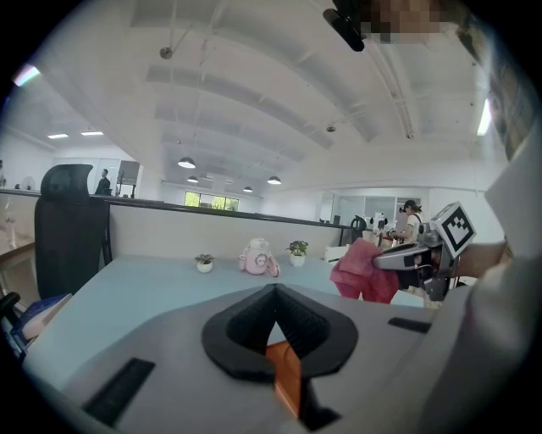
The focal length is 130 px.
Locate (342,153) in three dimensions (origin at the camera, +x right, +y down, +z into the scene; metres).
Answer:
(2.244, -2.064, 3.498)

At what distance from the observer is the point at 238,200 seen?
5803mm

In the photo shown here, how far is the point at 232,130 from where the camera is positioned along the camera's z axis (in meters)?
3.543

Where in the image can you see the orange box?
[286,373]

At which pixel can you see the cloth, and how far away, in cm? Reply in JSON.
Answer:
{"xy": [363, 272], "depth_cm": 18.4}

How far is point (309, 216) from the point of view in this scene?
4.942 meters

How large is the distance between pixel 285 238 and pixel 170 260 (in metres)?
0.689

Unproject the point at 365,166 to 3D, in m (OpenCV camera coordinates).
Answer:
(2.577, -1.417, 2.919)

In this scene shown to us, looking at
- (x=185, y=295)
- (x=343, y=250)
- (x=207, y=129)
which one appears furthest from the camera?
(x=207, y=129)

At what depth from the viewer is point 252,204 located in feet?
19.224

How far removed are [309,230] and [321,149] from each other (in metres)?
4.222

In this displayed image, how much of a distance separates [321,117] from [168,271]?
4.068 meters

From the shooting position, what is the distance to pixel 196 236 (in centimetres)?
58.2

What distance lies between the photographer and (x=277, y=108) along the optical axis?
271.9 cm

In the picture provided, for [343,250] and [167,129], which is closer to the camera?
[343,250]

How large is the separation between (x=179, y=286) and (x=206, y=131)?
4.711 meters

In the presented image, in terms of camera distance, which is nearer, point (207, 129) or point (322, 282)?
point (322, 282)

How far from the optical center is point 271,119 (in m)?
3.085

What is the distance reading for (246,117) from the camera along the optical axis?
3025 millimetres
